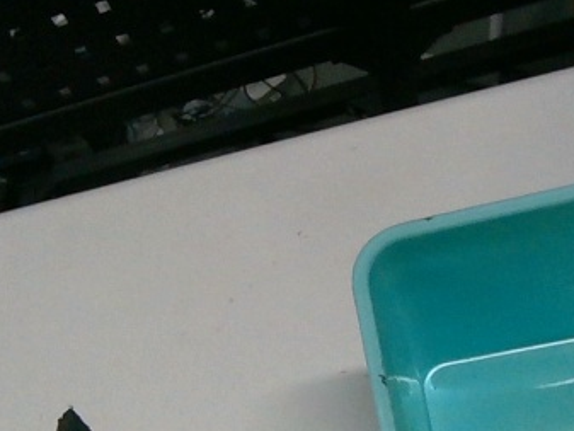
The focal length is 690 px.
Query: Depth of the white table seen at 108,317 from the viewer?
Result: Roughly 314 millimeters from the viewpoint.
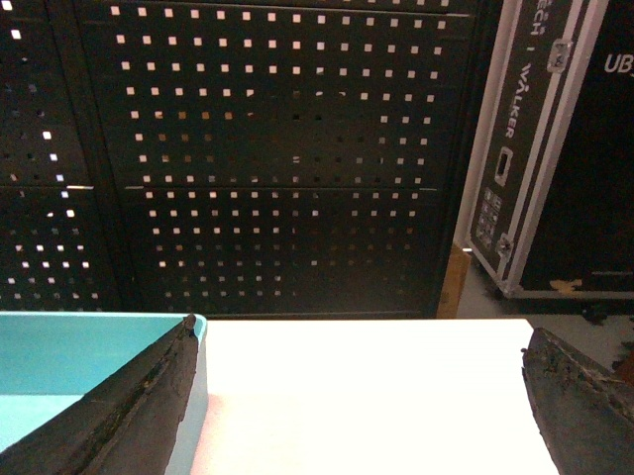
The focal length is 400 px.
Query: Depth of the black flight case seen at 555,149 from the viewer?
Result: Roughly 1329 millimeters from the viewpoint.
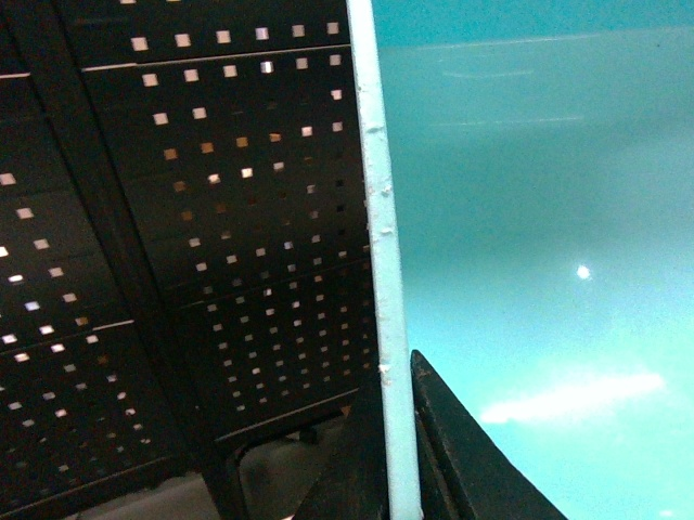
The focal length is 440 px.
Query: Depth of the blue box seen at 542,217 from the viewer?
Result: Roughly 176 millimeters from the viewpoint.
